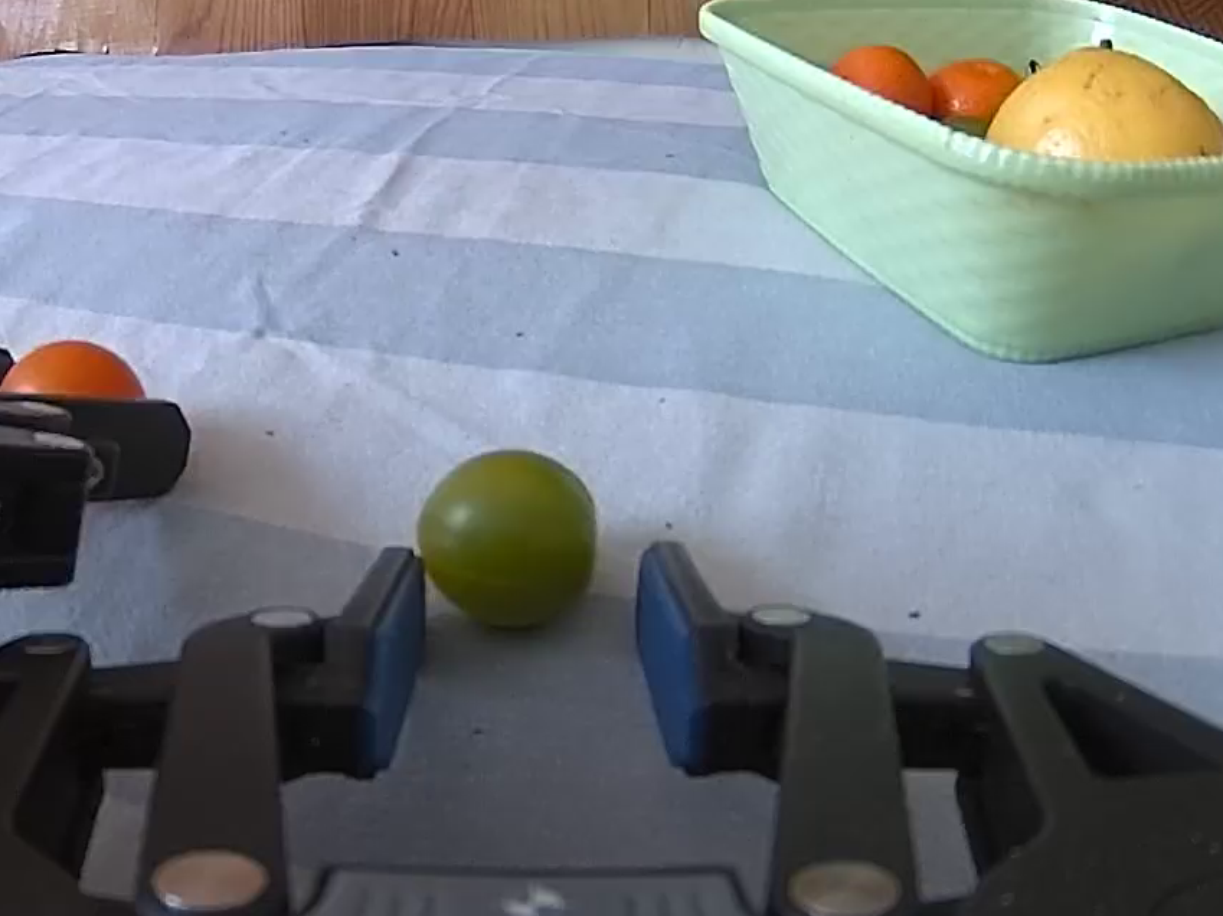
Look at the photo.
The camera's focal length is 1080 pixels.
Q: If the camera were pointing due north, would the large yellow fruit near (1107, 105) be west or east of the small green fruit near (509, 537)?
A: east
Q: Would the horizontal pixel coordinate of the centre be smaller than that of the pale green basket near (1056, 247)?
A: yes
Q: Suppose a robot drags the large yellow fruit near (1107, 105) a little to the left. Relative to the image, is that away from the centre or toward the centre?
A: toward the centre
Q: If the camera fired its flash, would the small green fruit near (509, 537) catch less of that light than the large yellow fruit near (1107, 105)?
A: no
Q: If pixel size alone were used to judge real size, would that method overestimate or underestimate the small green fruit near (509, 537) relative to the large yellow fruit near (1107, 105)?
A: overestimate
